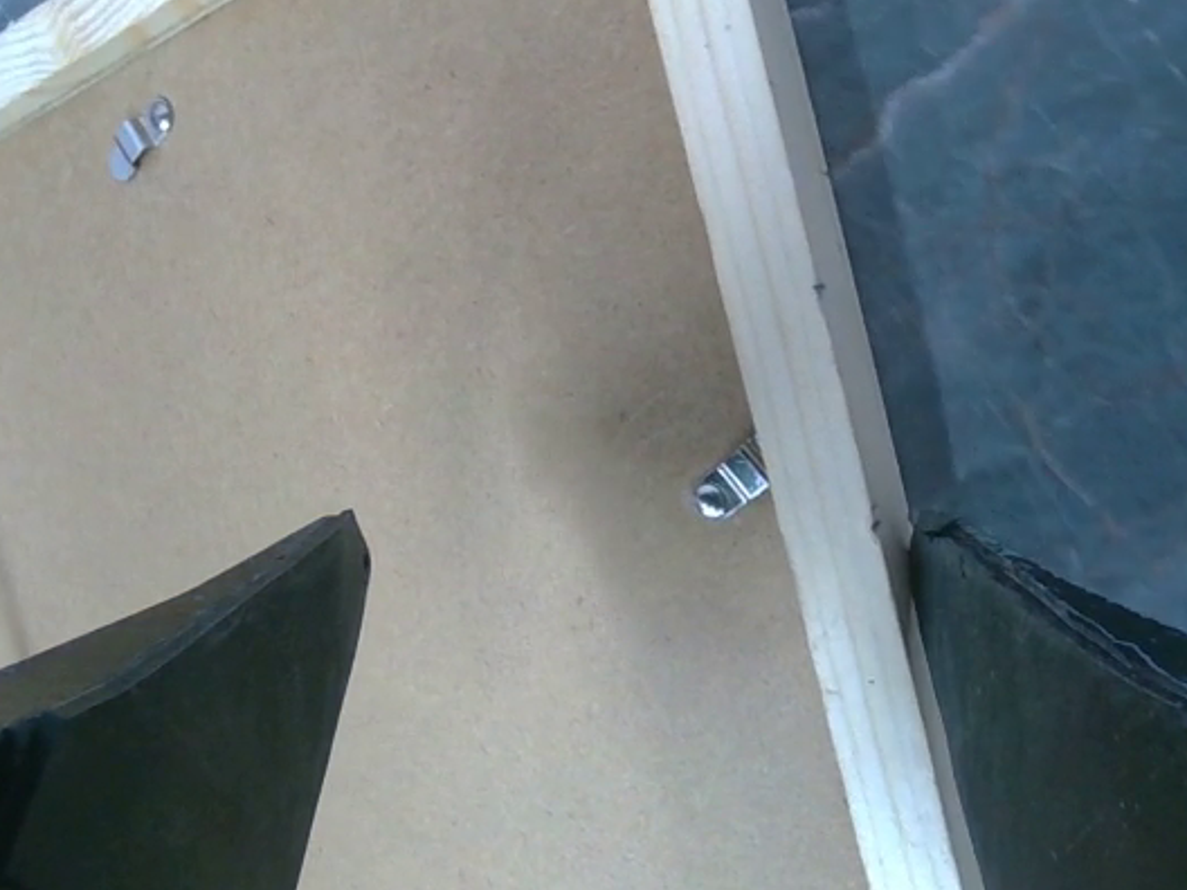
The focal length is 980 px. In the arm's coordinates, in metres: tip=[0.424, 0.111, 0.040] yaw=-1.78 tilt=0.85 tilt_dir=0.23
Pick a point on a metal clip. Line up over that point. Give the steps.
Metal clip: pixel (142, 131)
Going straight down, the gripper lands at: (689, 507)
Error right in the image ≈ -0.132 m
Error up in the image ≈ 0.072 m
Image right, in the arm's axes = (cos(yaw), sin(yaw)) = (cos(-1.78), sin(-1.78)) = (-0.208, -0.978)
Image up, in the arm's axes = (-sin(yaw), cos(yaw)) = (0.978, -0.208)
Move = error right × image right + error up × image up = -0.132 × (-0.208, -0.978) + 0.072 × (0.978, -0.208) = (0.098, 0.114) m
Target = tip + move = (0.424, 0.111) + (0.098, 0.114) = (0.522, 0.225) m
Length of the move = √(0.098² + 0.114²) = 0.150 m
Already lined up (within 0.02 m)? 0.150 ≥ 0.02, so no
